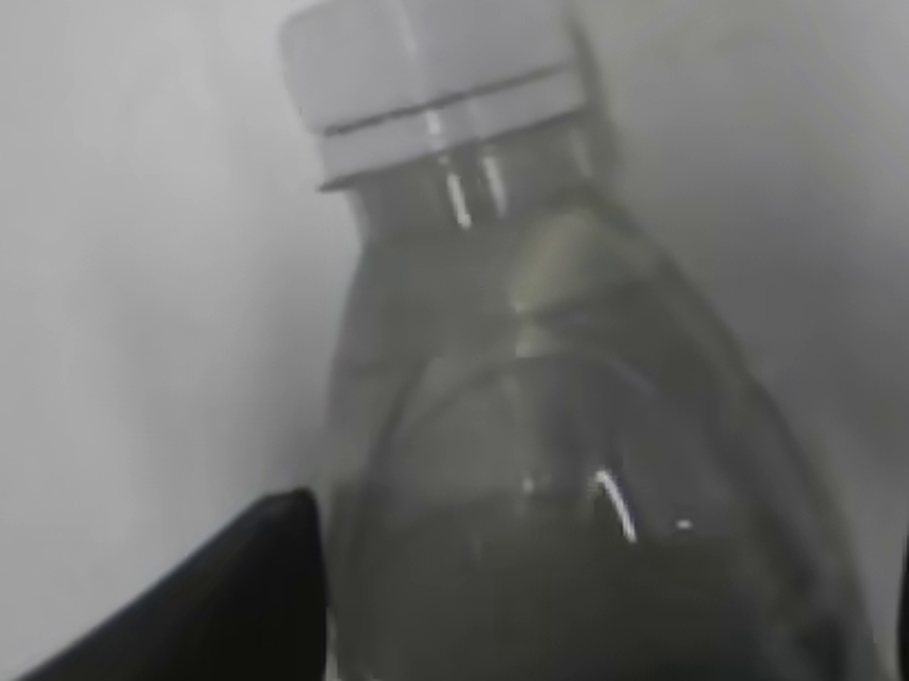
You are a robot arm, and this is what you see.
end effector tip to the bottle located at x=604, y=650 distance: 1.5 centimeters
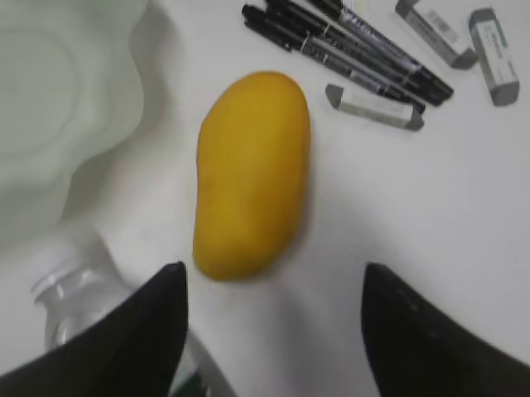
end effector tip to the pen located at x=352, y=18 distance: 22.0 centimeters
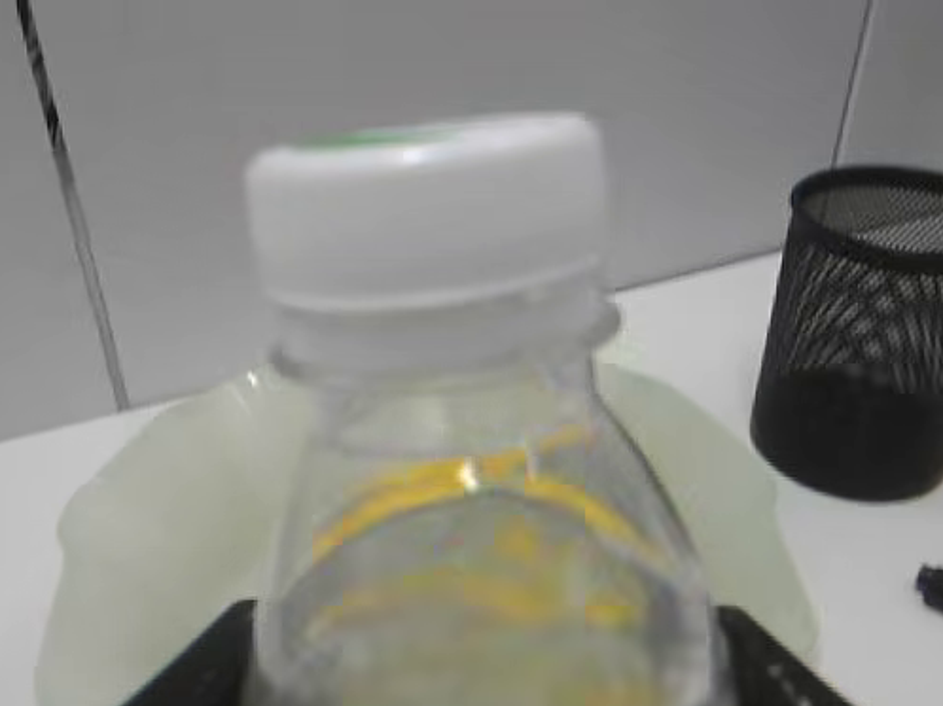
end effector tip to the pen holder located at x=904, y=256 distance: 25.0 centimeters
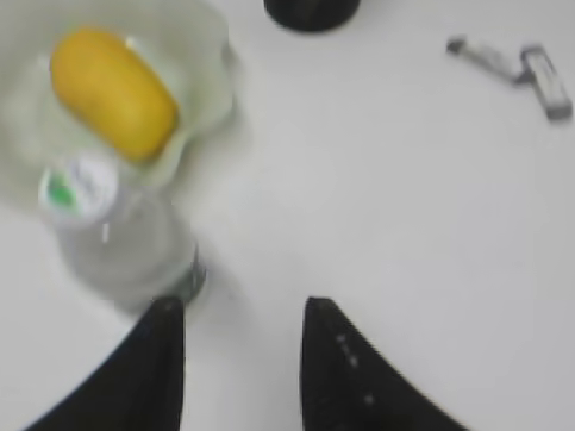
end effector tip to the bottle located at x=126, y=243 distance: 13.7 centimeters
